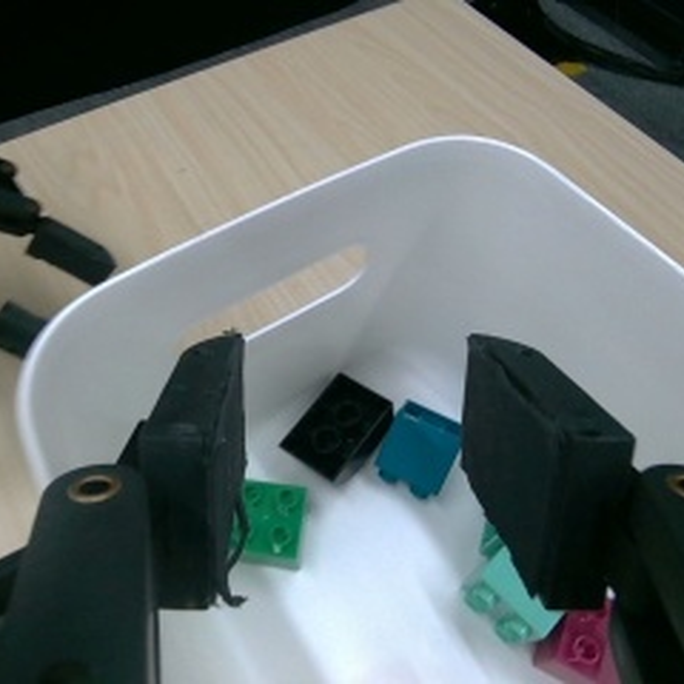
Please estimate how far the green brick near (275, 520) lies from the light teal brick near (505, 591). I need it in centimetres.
roughly 10 centimetres
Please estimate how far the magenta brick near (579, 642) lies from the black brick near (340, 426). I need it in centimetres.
roughly 13 centimetres
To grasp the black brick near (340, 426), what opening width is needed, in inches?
roughly 2 inches
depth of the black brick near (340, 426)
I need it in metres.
roughly 0.28 metres
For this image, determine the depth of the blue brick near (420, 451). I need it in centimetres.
roughly 28 centimetres
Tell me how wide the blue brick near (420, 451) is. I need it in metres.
roughly 0.03 metres
